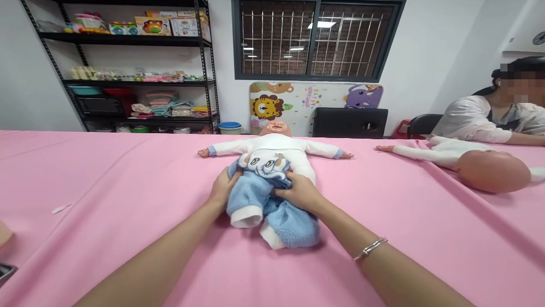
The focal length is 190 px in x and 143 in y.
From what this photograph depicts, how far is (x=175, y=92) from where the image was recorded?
2165 millimetres

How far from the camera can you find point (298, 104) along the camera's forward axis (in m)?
2.252

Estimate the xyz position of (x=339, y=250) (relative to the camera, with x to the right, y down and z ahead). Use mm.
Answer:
(103, 199, 321)

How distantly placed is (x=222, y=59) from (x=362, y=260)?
7.715ft

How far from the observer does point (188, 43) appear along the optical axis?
1.730 m

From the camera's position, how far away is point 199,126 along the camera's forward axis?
218.6 cm

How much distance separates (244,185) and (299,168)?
190 millimetres

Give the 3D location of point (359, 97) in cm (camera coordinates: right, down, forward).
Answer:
(107.2, -92.5, 235.7)

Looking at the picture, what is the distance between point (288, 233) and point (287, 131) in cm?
43.8

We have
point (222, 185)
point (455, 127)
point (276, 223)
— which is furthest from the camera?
point (455, 127)

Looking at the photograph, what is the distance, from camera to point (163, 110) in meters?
2.171

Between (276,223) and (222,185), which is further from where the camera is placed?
(222,185)

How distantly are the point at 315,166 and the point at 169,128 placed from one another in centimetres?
225.3

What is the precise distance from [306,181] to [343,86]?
7.704 feet

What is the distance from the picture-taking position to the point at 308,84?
84.07 inches

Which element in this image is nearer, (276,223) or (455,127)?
(276,223)

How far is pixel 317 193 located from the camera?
1.055 ft

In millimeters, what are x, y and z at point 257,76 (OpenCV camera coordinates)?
(-172, -1160, 2097)

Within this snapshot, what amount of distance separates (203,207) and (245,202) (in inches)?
2.84

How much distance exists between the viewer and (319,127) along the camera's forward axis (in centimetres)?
234.8

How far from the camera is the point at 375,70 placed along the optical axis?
2240 millimetres

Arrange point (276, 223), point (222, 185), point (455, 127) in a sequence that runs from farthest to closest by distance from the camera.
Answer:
point (455, 127) > point (222, 185) > point (276, 223)
